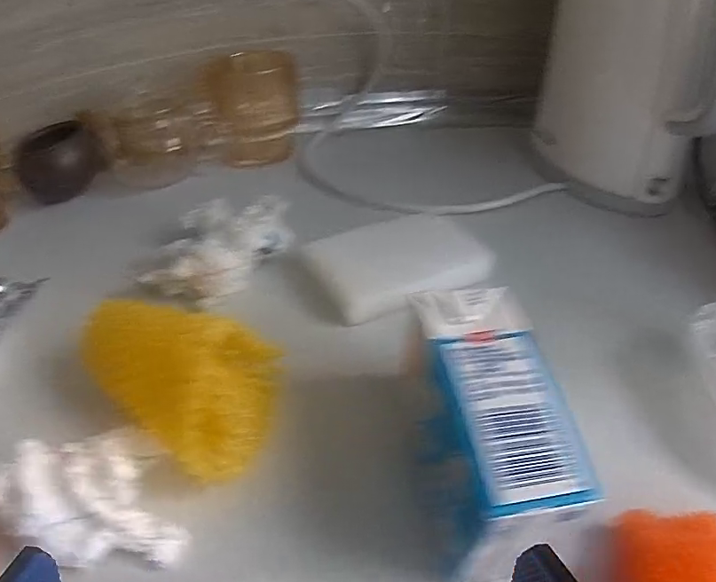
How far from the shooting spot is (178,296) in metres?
0.324

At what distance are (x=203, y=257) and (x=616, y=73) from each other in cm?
34.0

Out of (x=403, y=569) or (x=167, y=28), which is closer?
(x=403, y=569)

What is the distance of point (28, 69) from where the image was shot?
1.293 feet

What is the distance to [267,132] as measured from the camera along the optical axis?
1.462ft

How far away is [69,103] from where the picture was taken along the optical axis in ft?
1.403

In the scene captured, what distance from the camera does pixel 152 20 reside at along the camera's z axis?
410 mm

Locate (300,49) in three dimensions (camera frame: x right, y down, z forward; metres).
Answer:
(-0.046, -0.225, 0.469)

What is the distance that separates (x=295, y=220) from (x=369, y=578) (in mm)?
261

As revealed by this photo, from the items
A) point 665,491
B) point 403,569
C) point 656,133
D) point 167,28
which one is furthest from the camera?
point 167,28

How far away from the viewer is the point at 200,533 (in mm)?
208

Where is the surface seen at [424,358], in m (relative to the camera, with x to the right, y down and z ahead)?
(0.027, 0.027, 0.219)

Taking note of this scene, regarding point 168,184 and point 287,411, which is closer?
point 287,411

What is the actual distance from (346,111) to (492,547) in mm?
434

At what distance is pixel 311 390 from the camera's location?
0.272 metres

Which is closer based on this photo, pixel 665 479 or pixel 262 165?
pixel 665 479

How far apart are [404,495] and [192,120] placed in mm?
342

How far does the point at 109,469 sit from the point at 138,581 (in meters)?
0.049

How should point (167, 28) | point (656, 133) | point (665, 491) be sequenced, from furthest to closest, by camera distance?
point (167, 28) → point (656, 133) → point (665, 491)

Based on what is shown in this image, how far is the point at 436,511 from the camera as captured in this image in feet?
0.684

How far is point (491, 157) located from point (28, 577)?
488 millimetres

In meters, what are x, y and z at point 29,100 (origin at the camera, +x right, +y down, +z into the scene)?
(-0.284, -0.188, 0.411)

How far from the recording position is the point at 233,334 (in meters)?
0.227
